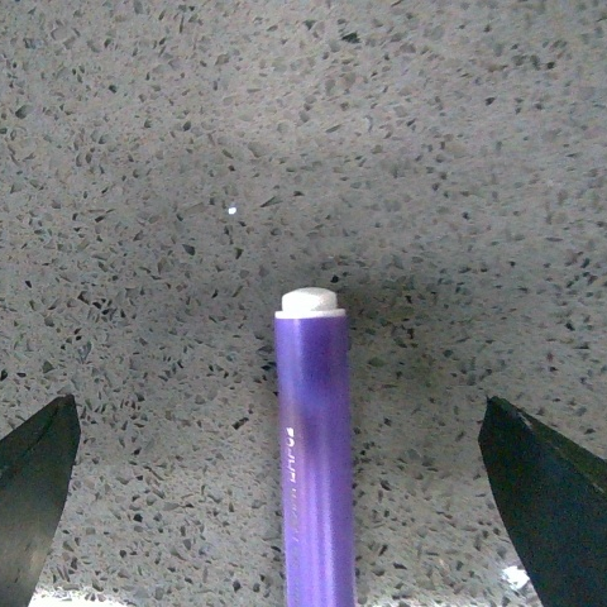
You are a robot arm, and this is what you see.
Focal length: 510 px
### What lateral correction lines the TCP up with the purple pen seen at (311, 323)? No need to be exact.
9 mm right

### The purple pen relative to the end effector axis, up/down, as seen from the wrist camera? No need to be exact.
13 mm up

### The purple pen — how far ahead of the fingertips along the approach axis? No need to be exact.
roughly 16 mm

